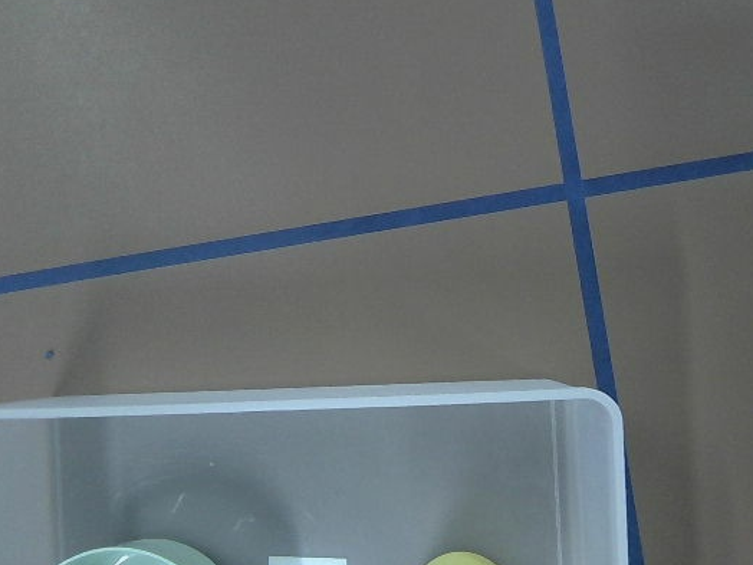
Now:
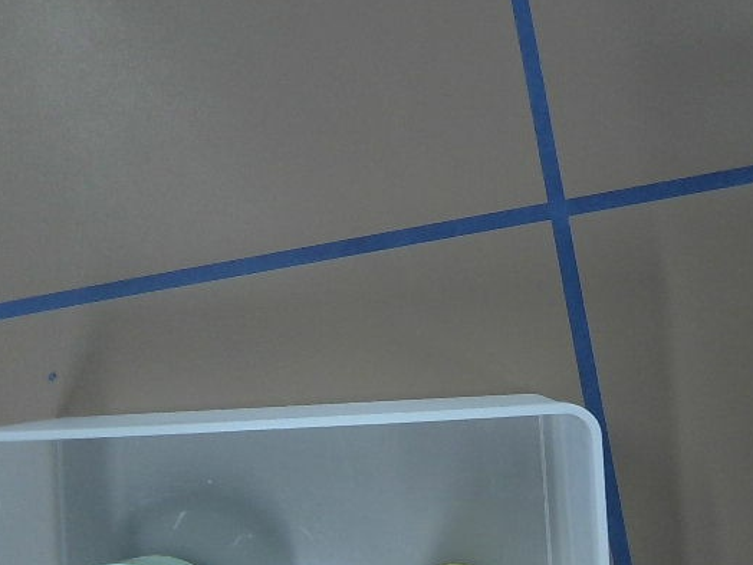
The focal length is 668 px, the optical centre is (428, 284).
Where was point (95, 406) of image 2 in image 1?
[94, 385]
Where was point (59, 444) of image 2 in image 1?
[56, 423]
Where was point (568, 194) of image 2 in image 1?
[585, 175]
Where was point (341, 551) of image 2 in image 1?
[345, 537]
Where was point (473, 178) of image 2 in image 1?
[487, 156]
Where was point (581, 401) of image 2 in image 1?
[597, 388]
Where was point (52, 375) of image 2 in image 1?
[49, 353]
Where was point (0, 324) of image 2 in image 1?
out of view
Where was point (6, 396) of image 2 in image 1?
[1, 373]
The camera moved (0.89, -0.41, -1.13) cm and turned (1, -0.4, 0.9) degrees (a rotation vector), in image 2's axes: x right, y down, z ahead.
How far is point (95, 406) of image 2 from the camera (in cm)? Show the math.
Match in image 1: (94, 385)
Lens distortion: small
Without the rotation = (94, 385) rotated by (-1, 0.4, -0.9) degrees = (101, 402)
Shift in x = 101 - 95 = 6 px, too small to triangulate
Depth ≈ 40.1 cm
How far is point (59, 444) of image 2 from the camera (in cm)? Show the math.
Match in image 1: (56, 423)
Lens distortion: small
Without the rotation = (56, 423) rotated by (-1, 0.4, -0.9) degrees = (63, 440)
Shift in x = 63 - 59 = 4 px, too small to triangulate
Depth ≈ 39.9 cm
